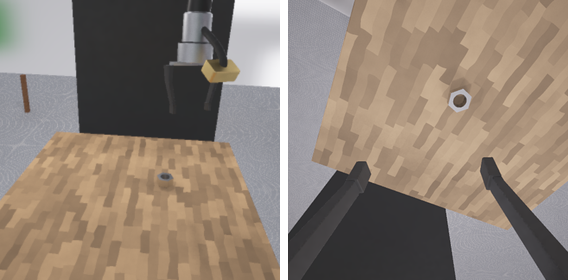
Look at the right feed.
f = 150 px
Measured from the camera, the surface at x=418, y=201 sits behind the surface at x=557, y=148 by 420 millimetres.
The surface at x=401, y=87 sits 234 millimetres from the camera.
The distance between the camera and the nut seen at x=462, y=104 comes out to 241 millimetres.
